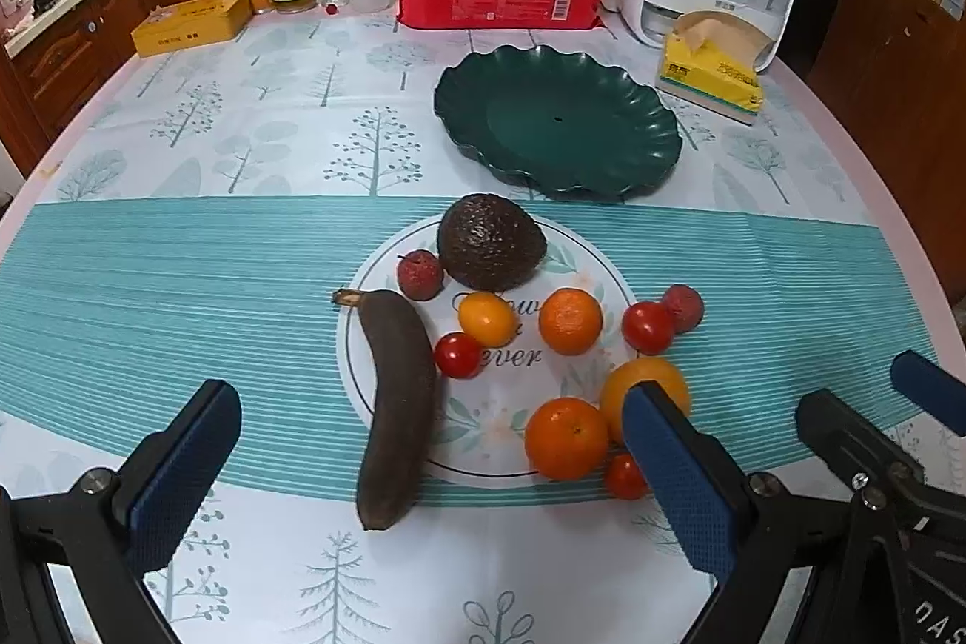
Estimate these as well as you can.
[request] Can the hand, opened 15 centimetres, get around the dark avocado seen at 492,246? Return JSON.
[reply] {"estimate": true}
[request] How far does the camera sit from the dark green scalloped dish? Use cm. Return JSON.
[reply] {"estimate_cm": 41.8}
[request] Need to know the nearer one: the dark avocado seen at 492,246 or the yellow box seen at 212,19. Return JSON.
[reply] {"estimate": "dark avocado"}
